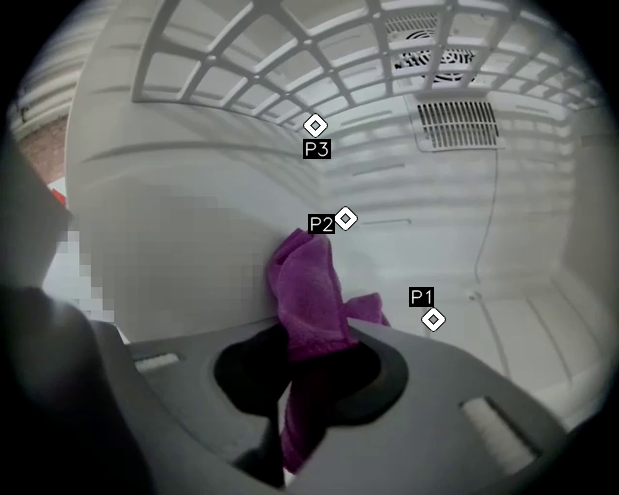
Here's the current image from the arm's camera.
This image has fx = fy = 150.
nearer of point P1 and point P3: point P1
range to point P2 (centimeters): 17.0
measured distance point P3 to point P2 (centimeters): 11.6
